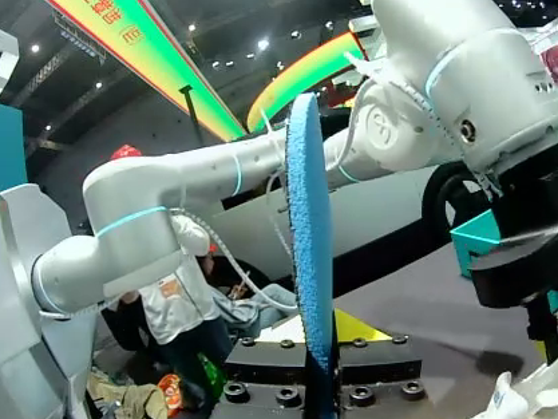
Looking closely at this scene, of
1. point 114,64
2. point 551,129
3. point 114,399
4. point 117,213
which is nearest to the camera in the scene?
point 551,129

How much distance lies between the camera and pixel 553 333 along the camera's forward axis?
0.469 ft

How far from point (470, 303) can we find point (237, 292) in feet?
5.545

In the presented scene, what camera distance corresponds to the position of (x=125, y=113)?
5.880 metres

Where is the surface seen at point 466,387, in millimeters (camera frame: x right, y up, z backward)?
(290, -296, -318)

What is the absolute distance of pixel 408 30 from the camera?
0.539 ft

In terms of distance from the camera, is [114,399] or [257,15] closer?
[114,399]

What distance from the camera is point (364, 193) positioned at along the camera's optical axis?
8.498 feet

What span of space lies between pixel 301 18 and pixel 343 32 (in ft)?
3.864

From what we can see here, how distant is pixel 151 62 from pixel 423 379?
6.771 m

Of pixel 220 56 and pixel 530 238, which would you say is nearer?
pixel 530 238

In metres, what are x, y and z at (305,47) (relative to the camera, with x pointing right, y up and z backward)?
(0.526, 3.955, -6.130)

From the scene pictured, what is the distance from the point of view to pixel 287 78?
20.627 ft

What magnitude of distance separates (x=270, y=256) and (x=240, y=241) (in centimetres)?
33.0

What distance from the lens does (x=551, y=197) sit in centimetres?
10.6

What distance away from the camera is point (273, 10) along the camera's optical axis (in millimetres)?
5319

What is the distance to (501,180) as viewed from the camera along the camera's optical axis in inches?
5.87
